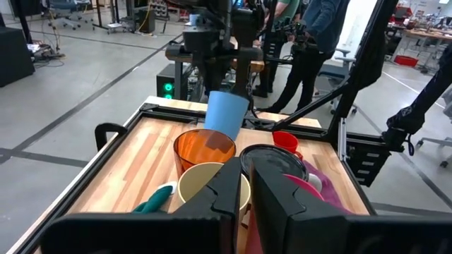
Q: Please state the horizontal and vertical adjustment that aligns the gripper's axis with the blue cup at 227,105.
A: 1.2 cm to the left, then 4.4 cm down.
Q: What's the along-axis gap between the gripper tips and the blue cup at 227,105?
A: 29.8 cm.
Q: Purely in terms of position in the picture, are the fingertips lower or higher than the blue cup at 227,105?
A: Lower.
